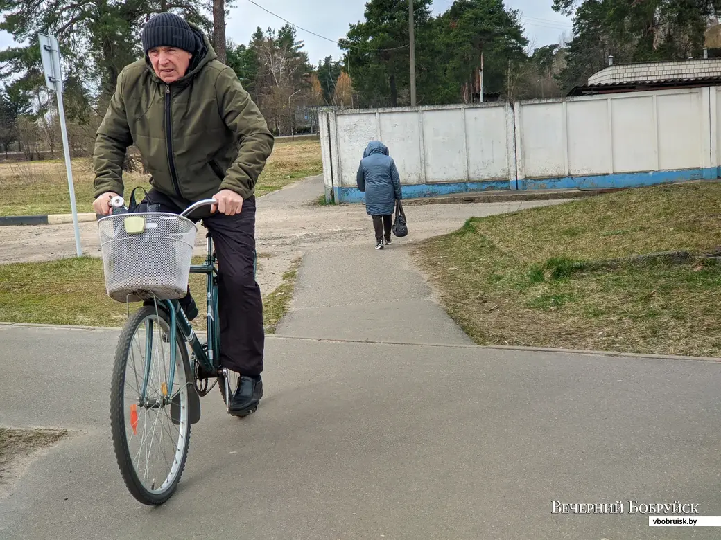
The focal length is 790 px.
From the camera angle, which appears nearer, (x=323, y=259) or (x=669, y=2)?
(x=323, y=259)

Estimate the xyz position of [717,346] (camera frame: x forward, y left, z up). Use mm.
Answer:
(5559, -2511, -538)

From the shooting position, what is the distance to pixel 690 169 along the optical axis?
20156mm

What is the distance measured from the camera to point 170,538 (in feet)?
10.1

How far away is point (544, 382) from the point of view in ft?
16.1

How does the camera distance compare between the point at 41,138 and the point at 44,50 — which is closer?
the point at 44,50

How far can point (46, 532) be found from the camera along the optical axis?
3.15 metres

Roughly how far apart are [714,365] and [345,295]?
4.07m

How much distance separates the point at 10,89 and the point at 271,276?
2616 cm

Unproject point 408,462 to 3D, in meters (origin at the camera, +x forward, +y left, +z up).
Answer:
(3.71, -0.23, -0.91)

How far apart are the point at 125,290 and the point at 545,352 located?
332cm

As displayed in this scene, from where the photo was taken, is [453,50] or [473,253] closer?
[473,253]

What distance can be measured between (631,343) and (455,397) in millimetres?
1853

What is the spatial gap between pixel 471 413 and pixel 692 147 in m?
17.9

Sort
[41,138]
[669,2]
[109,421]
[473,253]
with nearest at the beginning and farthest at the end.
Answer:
1. [109,421]
2. [473,253]
3. [669,2]
4. [41,138]

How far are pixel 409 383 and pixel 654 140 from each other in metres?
17.1

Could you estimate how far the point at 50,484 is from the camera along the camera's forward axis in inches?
142

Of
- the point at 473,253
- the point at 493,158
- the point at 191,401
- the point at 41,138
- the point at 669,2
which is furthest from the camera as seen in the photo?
the point at 41,138

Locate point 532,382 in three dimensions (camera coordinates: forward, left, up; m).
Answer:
(4.91, -1.07, -0.70)

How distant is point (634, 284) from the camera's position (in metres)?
7.47

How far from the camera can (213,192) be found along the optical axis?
396cm

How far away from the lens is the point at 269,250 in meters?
13.0

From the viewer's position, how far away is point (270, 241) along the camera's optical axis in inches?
555
